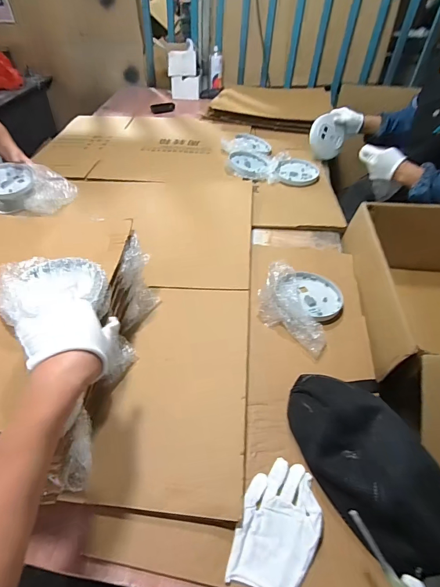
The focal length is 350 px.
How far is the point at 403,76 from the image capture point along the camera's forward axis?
1714 mm

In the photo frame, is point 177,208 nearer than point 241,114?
Yes

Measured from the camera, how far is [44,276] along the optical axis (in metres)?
0.502

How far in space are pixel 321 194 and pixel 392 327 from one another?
1.775ft

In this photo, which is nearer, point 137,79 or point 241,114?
point 241,114

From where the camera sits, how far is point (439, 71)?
0.974 meters

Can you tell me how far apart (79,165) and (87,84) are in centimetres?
93.4

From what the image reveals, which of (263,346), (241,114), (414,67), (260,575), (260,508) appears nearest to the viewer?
(260,575)

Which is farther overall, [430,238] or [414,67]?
[414,67]

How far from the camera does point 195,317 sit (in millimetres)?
683

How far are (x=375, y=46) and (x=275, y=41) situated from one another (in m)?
0.423

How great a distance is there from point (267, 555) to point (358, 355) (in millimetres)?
364

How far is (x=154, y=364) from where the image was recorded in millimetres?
602

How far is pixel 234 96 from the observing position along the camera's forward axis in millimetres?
1453

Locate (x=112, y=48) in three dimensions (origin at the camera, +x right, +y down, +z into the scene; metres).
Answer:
(-0.506, -1.146, 1.648)

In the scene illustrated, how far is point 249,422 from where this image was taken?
1.792 ft

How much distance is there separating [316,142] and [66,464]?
3.708 ft

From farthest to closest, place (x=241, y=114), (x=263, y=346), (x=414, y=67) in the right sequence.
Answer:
(x=414, y=67), (x=241, y=114), (x=263, y=346)

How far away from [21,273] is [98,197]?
526 mm

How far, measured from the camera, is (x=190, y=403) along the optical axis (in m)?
0.550

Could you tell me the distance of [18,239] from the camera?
608mm

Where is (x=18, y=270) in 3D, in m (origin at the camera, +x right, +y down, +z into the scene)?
(-0.306, -0.034, 0.508)

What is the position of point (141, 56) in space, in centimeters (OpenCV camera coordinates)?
(-37.1, -111.0, 166.0)
